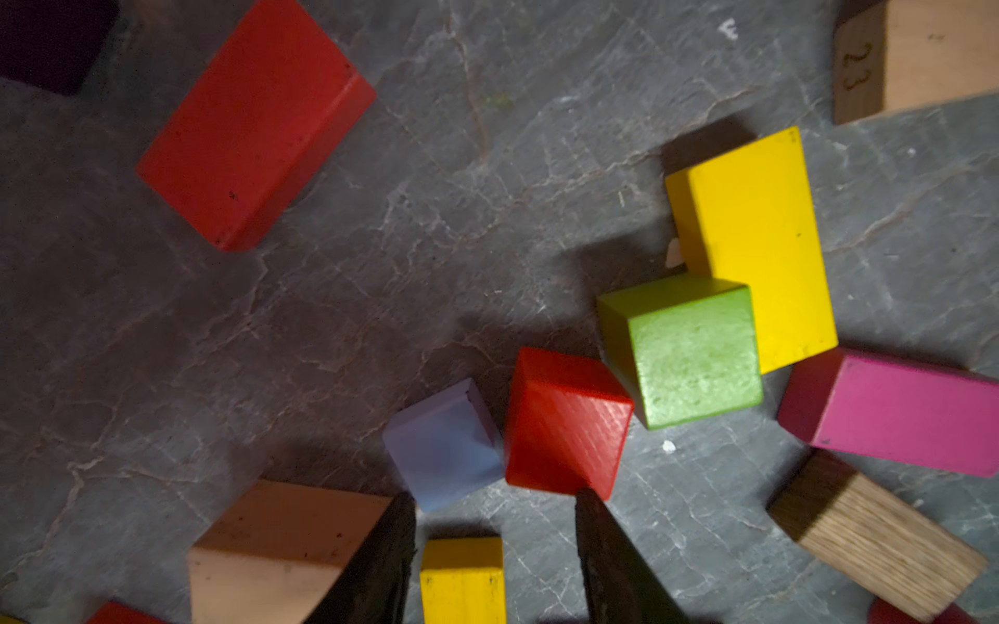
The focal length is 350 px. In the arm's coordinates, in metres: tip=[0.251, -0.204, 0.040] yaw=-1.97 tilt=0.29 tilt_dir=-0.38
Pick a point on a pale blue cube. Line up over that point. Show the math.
Pale blue cube: pixel (444, 446)
Where the gripper would land: (496, 472)
Offset right in the picture ≈ -0.016 m
Offset up in the picture ≈ 0.009 m
Picture right, in the arm's axes = (cos(yaw), sin(yaw)) = (cos(-1.97), sin(-1.97)) = (-0.389, -0.921)
Picture up, in the arm's axes = (-sin(yaw), cos(yaw)) = (0.921, -0.389)
Move = offset right × picture right + offset up × picture up = -0.016 × (-0.389, -0.921) + 0.009 × (0.921, -0.389) = (0.015, 0.011) m
New position = tip + move = (0.251, -0.204) + (0.015, 0.011) = (0.266, -0.193) m
Length of the move = √(0.015² + 0.011²) = 0.019 m
Lined up already (within 0.02 m)? 0.019 < 0.02, so yes
